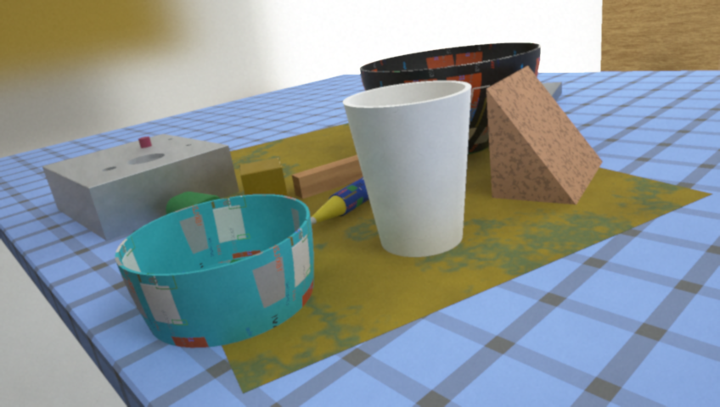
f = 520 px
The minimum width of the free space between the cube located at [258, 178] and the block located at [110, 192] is 3.3cm.
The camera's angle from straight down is 70°.
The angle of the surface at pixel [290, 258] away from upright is 4°.
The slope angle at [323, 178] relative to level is 90°.
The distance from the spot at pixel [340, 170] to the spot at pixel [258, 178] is 7.6cm.
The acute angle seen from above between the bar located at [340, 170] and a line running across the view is 32°.
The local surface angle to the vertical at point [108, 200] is 0°.
